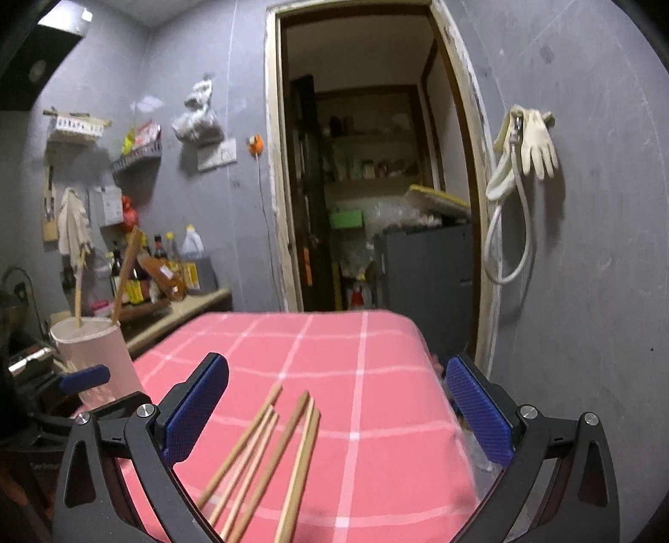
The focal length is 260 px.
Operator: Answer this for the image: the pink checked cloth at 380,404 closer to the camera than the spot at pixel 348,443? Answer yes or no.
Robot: no
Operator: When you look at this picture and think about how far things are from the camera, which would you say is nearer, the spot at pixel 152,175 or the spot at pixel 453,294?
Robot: the spot at pixel 152,175
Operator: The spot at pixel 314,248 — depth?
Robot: 157.3 centimeters
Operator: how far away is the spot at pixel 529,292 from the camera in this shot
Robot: 70.0 centimeters
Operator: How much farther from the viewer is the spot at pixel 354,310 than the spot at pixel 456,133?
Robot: 57.5 centimeters
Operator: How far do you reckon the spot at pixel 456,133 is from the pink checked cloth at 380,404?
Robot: 155.1 centimeters
